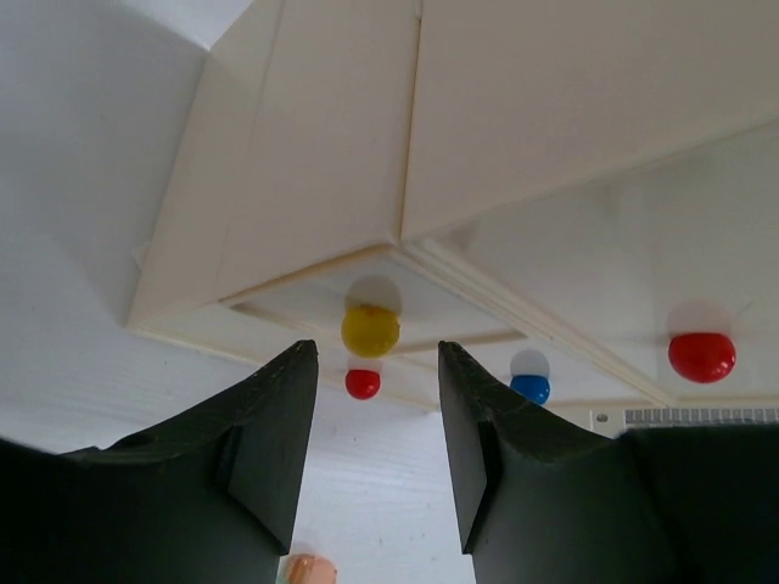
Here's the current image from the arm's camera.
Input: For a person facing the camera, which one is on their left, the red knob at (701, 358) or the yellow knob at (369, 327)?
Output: the red knob
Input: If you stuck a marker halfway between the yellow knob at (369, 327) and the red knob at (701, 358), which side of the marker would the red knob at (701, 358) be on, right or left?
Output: right
